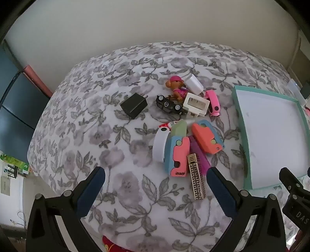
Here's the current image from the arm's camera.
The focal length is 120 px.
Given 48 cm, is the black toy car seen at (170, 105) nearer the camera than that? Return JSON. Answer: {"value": true}
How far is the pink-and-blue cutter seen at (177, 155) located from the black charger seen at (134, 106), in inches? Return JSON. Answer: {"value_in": 5.6}
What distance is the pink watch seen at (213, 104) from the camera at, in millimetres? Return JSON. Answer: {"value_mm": 204}
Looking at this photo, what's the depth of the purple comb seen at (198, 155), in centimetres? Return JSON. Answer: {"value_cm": 19.9}
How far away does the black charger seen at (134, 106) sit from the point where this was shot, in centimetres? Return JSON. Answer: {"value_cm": 26.5}
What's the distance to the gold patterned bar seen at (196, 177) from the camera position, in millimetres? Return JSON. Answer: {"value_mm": 173}
